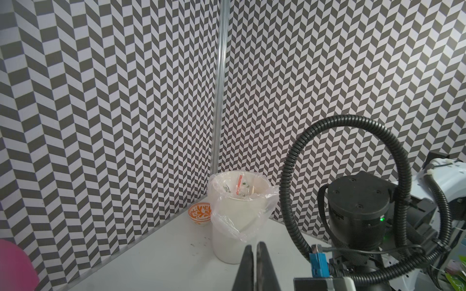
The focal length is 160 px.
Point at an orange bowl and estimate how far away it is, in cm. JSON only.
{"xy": [199, 209], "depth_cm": 66.6}
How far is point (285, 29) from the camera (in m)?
0.618
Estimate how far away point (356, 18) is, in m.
0.532
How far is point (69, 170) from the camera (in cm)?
37.6
